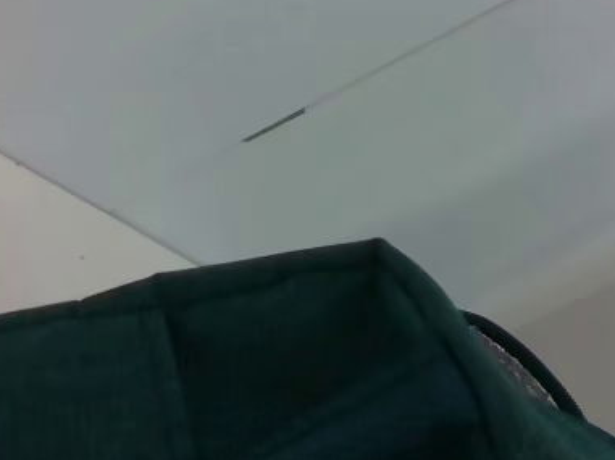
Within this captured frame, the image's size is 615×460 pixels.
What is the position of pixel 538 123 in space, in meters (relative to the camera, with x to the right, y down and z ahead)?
(0.176, -0.081, 0.747)

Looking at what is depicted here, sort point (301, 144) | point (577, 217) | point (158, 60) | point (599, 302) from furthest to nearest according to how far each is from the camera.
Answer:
point (599, 302) > point (577, 217) > point (301, 144) > point (158, 60)

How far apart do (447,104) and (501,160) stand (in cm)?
14.6

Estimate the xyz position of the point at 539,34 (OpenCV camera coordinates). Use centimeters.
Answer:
(14.6, -12.3, 61.4)

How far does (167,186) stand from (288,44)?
0.494 ft

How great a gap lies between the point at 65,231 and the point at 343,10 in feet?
0.659

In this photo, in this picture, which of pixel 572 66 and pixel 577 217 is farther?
pixel 577 217

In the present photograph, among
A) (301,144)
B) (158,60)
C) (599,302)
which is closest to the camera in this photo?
(158,60)

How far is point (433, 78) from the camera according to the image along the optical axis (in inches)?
24.40

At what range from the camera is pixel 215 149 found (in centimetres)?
60.7

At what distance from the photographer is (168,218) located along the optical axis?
0.677 meters

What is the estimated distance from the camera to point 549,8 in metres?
0.587

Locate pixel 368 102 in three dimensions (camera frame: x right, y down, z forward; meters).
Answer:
(0.039, -0.081, 0.620)

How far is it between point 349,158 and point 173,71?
0.684ft

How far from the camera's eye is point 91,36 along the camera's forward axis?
0.459 meters

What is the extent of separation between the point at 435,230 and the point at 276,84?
1.228 ft

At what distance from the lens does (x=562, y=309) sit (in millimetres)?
1381

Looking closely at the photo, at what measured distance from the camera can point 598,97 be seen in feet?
2.435

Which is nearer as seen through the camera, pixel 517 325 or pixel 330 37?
pixel 330 37

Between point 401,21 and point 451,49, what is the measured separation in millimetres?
61

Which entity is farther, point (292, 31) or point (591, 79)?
point (591, 79)

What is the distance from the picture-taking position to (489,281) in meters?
1.122

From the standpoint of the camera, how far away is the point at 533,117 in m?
0.733
